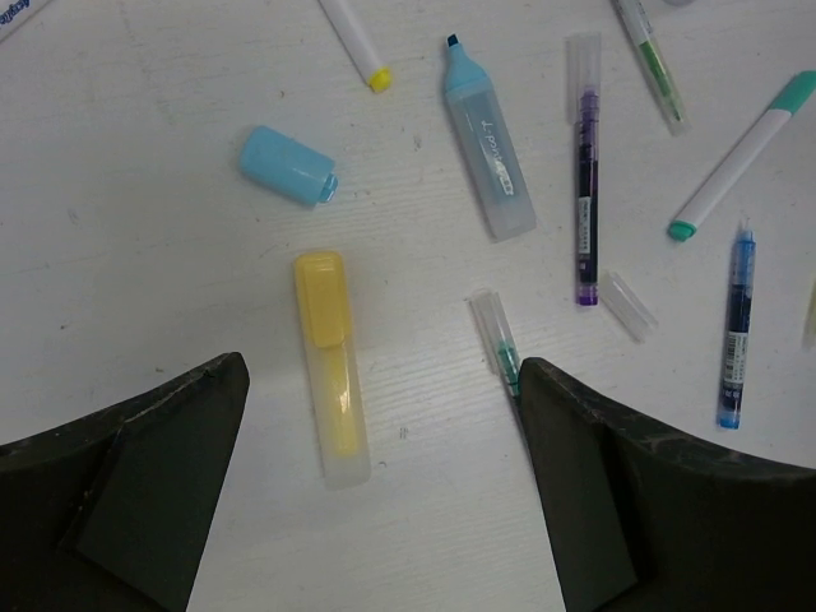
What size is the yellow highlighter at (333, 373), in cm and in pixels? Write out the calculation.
Actual size ≈ 12.2 cm
Opposite edges: (316, 251), (350, 485)
Size in pixels = √((350 − 316)² + (485 − 251)²) = 236 px
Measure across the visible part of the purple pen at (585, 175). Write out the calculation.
Actual size ≈ 14.3 cm
Opposite edges: (585, 35), (585, 305)
Size in pixels = 305 − 35 = 270 px
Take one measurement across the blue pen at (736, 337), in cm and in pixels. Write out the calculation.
Actual size ≈ 11.9 cm
Opposite edges: (728, 427), (746, 227)
Size in pixels = √((746 − 728)² + (427 − 227)²) = 201 px
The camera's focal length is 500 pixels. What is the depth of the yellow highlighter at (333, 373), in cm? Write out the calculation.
Depth = focal length × actual size ÷ size in pixels = 500 × 12.2 ÷ 236 = 25.8 cm
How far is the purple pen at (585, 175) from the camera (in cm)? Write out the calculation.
Depth = focal length × actual size ÷ size in pixels = 500 × 14.3 ÷ 270 = 26.5 cm
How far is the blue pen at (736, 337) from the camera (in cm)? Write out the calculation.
Depth = focal length × actual size ÷ size in pixels = 500 × 11.9 ÷ 201 = 29.6 cm
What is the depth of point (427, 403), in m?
0.27
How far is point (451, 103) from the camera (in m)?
0.25
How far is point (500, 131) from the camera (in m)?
0.25
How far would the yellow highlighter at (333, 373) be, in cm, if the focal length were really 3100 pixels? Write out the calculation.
Depth = focal length × actual size ÷ size in pixels = 3100 × 12.2 ÷ 236 = 160.3 cm
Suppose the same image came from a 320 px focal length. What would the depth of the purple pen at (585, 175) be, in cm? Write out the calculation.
Depth = focal length × actual size ÷ size in pixels = 320 × 14.3 ÷ 270 = 16.9 cm
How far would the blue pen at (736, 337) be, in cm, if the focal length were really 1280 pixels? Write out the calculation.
Depth = focal length × actual size ÷ size in pixels = 1280 × 11.9 ÷ 201 = 75.8 cm
